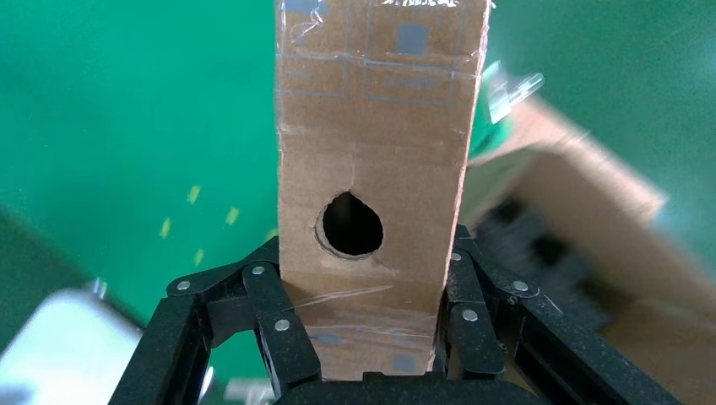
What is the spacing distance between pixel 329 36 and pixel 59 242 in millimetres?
604

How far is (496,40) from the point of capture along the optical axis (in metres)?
0.47

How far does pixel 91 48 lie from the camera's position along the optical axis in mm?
482

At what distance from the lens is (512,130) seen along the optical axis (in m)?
0.47

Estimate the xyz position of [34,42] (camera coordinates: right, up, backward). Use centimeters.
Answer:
(-43.0, 21.7, -48.2)

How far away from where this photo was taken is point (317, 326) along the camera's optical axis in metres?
0.12

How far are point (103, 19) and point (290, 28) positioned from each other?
54.6 centimetres

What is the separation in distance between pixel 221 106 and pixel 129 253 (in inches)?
9.61

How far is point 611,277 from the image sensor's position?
481mm

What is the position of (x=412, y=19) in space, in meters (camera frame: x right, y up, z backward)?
(0.012, 0.042, -0.083)

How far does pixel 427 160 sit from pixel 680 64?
546 mm

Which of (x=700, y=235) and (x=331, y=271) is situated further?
(x=700, y=235)

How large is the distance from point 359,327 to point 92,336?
588mm

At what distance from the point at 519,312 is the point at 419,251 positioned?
0.03 metres

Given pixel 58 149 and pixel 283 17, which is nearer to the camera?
pixel 283 17

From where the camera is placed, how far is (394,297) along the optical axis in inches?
4.24

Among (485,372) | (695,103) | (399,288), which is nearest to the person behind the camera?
(485,372)

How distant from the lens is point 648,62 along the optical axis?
453 mm

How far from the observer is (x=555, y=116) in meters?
0.47

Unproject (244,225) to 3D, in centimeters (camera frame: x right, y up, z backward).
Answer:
(-16.0, -2.6, -50.7)

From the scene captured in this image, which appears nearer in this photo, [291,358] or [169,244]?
[291,358]

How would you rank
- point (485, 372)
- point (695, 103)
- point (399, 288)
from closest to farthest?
point (485, 372) < point (399, 288) < point (695, 103)

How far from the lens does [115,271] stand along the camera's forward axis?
1.694 feet
